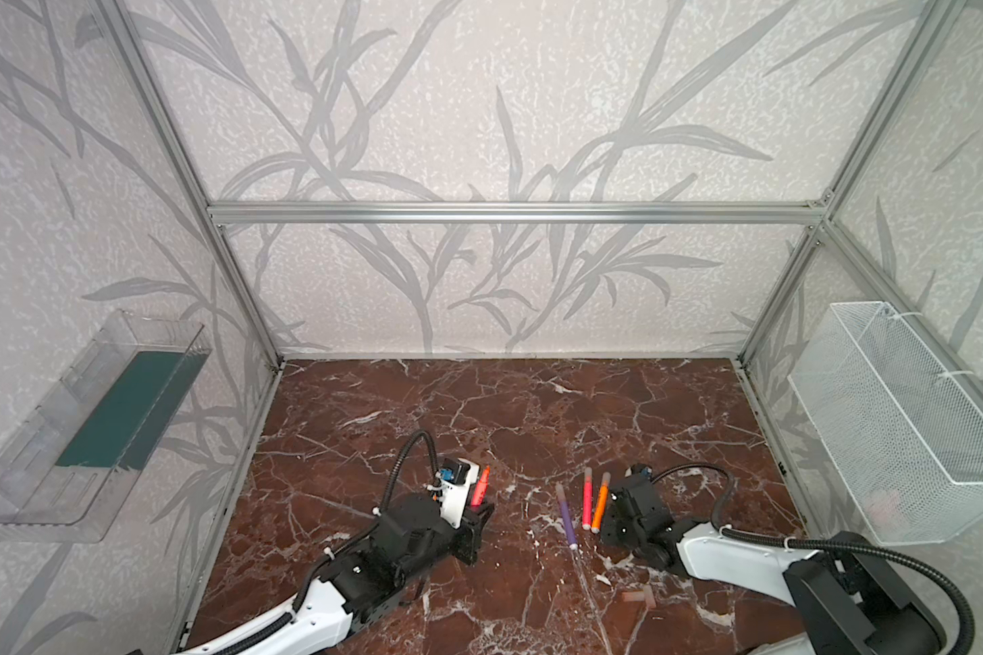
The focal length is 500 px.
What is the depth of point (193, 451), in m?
0.963
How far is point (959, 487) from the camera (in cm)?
60.1
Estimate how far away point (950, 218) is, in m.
0.739
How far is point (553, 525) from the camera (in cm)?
95.3
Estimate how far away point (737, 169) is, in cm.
92.6
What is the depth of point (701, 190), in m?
0.962
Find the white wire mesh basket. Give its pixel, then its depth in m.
(915, 454), 0.642 m
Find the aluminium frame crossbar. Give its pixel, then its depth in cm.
(446, 213), 97.5 cm
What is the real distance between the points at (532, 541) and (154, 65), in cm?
101.3
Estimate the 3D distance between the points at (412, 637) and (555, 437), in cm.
49.2
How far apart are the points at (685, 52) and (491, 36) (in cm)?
30.6
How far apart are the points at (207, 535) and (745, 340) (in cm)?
129.8
